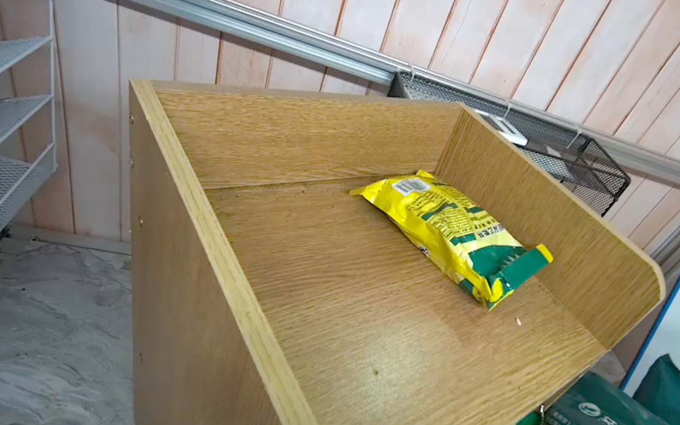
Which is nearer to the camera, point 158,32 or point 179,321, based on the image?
point 179,321

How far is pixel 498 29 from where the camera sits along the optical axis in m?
0.549

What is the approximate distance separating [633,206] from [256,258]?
74.6 centimetres

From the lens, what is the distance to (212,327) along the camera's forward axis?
7.34 inches

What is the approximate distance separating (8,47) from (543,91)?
2.173 feet

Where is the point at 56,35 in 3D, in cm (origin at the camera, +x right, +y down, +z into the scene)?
(-33.1, -19.4, 52.9)

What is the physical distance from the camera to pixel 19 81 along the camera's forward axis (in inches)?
21.66

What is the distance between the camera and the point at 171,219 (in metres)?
0.223

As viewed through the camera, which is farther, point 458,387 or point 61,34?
point 61,34

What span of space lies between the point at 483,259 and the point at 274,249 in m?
0.162

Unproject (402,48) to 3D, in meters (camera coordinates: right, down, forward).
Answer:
(0.087, -0.206, 0.559)

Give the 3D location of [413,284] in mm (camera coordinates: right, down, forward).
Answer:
(58, 52, 314)

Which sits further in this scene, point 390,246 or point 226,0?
point 226,0

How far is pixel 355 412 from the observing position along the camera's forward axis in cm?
22.2

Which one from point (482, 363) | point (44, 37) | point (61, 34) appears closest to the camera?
point (482, 363)

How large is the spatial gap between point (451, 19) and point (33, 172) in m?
0.542

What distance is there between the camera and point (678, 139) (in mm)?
653

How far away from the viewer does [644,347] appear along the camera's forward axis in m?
0.502

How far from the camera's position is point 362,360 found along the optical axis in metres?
0.249

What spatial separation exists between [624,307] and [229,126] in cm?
32.6

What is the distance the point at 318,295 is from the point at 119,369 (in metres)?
0.397

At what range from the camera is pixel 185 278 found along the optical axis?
0.710ft

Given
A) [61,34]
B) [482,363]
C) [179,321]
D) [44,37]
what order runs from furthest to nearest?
[61,34] → [44,37] → [482,363] → [179,321]
